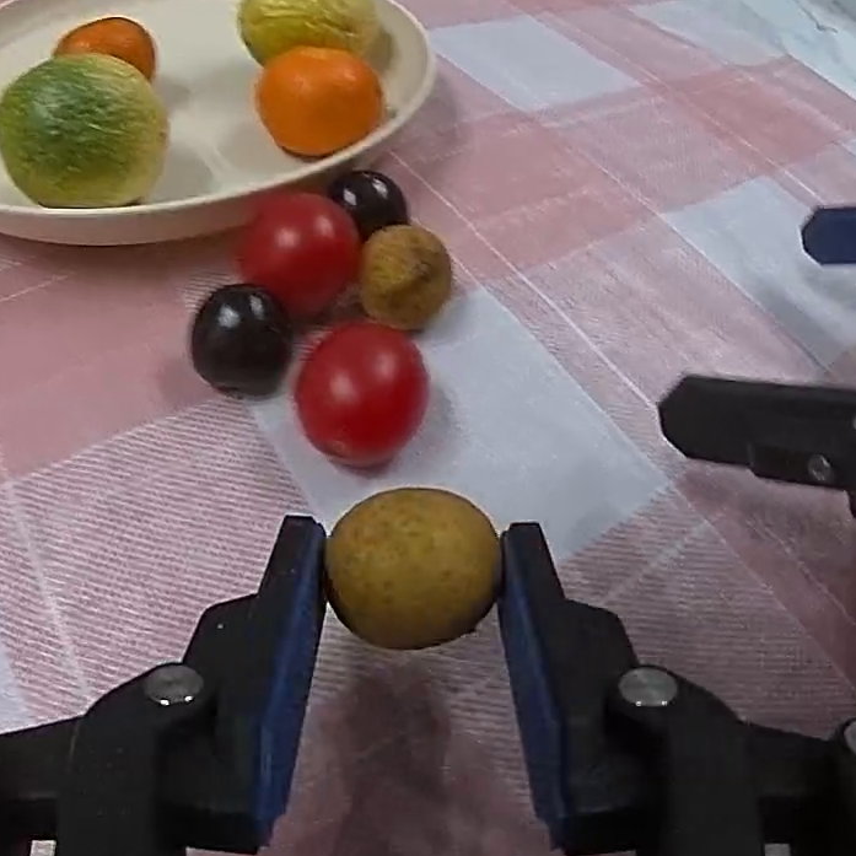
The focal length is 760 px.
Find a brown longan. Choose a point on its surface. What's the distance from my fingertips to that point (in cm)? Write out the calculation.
Where the fingertips would meet: pixel (409, 542), depth ≈ 13.1 cm
Brown longan: pixel (414, 587), depth ≈ 10.4 cm
Ahead = object depth - fingertip depth = 10.4 - 13.1 = -2.7 cm
Right of the fingertips ≈ 0.1 cm
Down from the fingertips ≈ 0.0 cm
Straight-line distance = √(ahead² + right² + down²) = √((-2.7)² + 0.1² + 0.0²) = 2.7 cm
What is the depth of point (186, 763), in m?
0.070
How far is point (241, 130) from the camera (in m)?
0.247
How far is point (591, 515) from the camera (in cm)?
16.4
